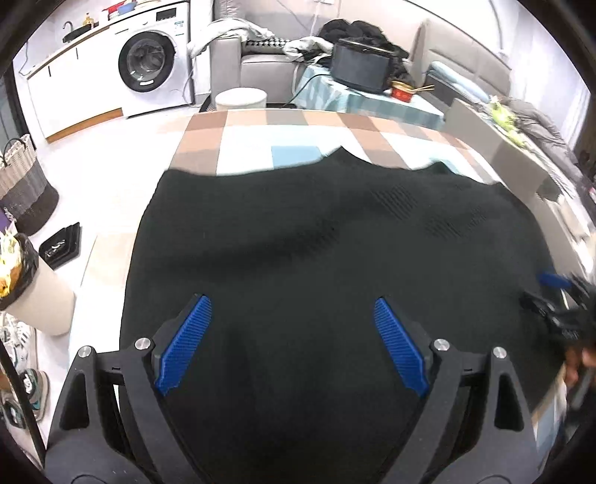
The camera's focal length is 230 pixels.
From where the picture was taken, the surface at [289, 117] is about 0.4 metres away.
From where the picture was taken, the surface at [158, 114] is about 1.5 metres away.
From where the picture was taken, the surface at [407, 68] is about 1.2 metres away.
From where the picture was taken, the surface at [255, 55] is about 1.3 metres away.
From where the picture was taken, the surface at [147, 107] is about 1.4 metres away.
